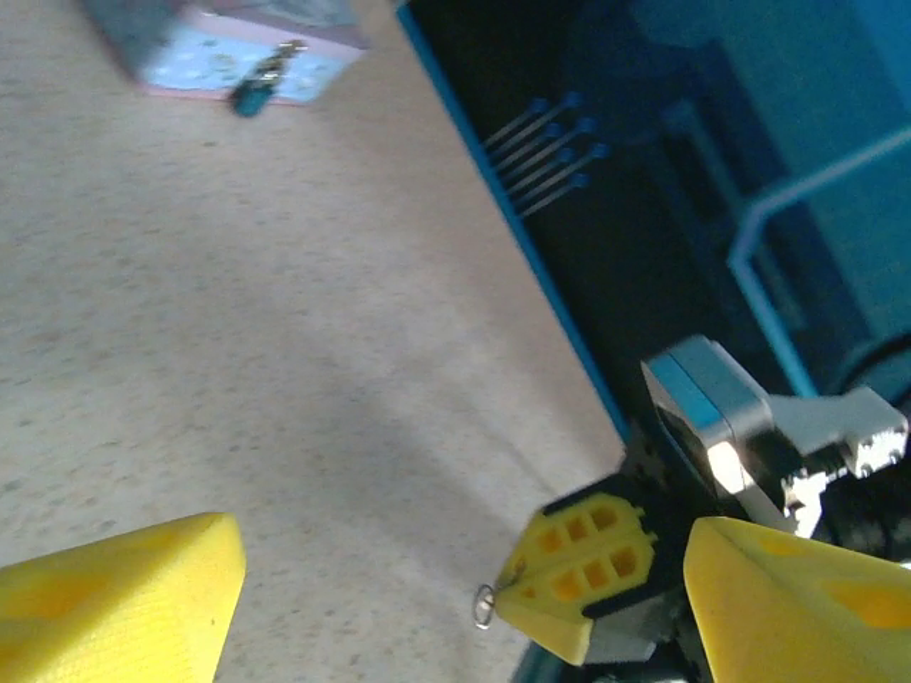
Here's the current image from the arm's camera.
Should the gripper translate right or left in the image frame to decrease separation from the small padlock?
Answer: left
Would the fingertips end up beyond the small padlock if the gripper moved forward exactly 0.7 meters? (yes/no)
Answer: yes
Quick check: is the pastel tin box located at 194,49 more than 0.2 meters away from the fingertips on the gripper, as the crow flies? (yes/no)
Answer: yes
